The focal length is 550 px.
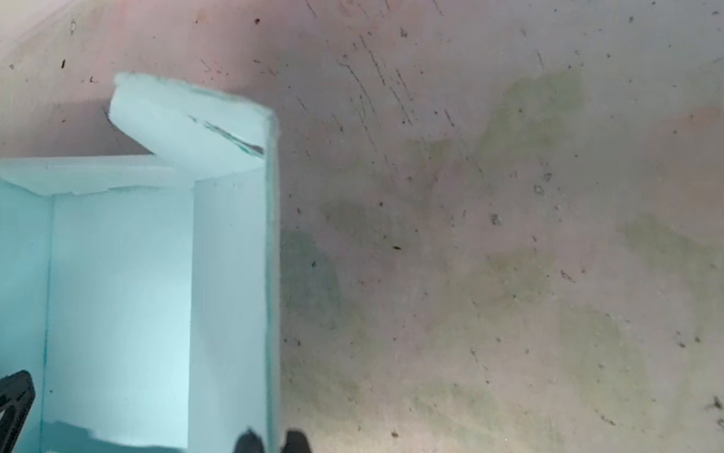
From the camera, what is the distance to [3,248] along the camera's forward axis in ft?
0.797

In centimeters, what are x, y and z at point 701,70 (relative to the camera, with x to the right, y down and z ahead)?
(12.9, -5.9, 23.5)

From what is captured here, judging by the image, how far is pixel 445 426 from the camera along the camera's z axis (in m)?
0.242

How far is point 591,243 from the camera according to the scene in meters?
0.237

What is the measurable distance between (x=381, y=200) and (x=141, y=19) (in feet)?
0.542

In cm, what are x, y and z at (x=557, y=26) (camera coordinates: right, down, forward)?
(8.1, -8.1, 24.5)

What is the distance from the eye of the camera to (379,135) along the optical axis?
255mm

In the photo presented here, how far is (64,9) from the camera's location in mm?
295

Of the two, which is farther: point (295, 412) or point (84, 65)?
point (84, 65)

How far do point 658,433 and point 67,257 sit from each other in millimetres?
258

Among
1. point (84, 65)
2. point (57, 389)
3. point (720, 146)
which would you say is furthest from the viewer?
point (84, 65)

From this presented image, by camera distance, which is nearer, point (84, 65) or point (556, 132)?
point (556, 132)

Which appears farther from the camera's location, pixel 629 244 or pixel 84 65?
pixel 84 65

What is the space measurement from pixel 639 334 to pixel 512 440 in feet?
0.197

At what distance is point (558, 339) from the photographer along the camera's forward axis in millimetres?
237

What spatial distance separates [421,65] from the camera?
25.4 centimetres

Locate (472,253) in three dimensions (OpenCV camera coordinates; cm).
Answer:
(4.3, 0.9, 24.5)

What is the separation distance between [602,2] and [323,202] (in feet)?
0.467

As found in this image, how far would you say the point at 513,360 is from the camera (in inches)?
9.42

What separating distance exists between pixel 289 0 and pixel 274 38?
0.066ft

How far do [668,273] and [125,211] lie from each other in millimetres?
229

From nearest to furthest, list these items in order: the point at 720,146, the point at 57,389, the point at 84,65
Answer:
the point at 720,146 → the point at 57,389 → the point at 84,65

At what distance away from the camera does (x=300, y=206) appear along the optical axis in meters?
0.260
